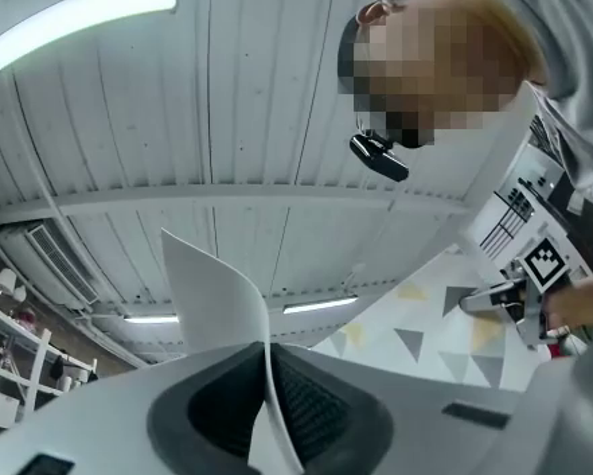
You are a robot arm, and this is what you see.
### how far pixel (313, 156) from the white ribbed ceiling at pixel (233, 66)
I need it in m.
0.96m.

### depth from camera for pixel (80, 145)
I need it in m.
0.99m.

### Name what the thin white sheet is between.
the dark gripper fingers

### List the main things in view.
person, gripper, white sheet, lights, ceiling, shelves, patterned wall

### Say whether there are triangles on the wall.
Yes, there are triangles on the wall.

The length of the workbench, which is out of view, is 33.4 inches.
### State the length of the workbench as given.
The workbench is 33.4 inches long.

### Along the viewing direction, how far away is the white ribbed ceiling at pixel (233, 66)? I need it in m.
1.02m.

